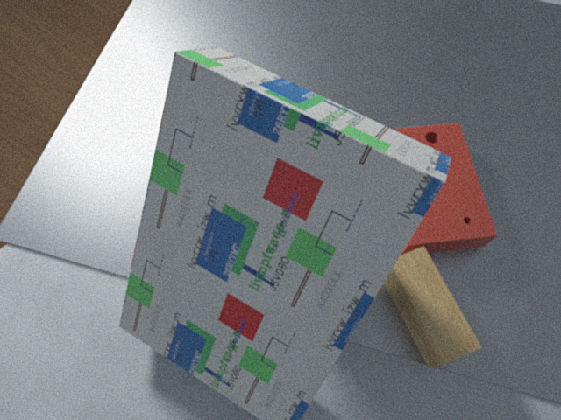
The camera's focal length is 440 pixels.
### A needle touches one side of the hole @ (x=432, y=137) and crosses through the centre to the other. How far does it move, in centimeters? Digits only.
1.3

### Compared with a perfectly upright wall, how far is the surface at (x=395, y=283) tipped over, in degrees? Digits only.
1

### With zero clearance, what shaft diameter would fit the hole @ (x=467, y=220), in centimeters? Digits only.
0.6

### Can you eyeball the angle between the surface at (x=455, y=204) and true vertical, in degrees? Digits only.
90

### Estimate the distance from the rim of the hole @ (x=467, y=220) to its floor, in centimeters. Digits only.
0.8

